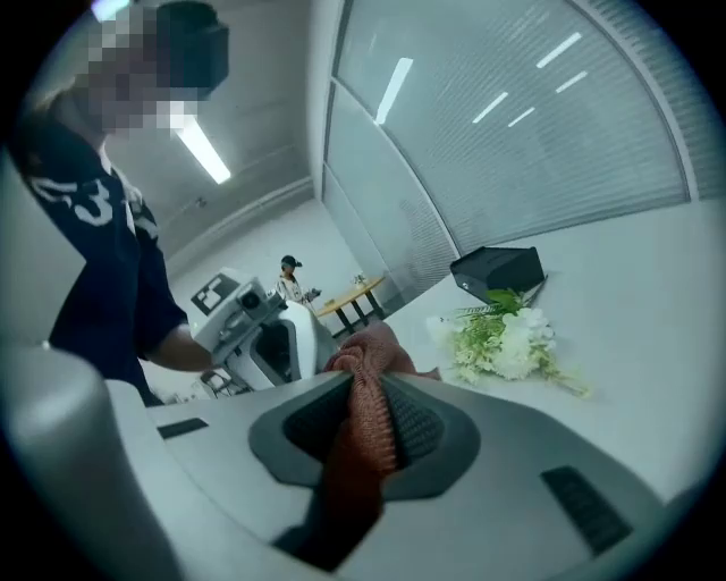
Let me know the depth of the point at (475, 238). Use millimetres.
812 mm.

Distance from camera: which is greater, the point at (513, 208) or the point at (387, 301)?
The point at (387, 301).

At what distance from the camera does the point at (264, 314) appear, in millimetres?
161 mm.

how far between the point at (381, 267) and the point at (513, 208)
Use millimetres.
1697 mm.

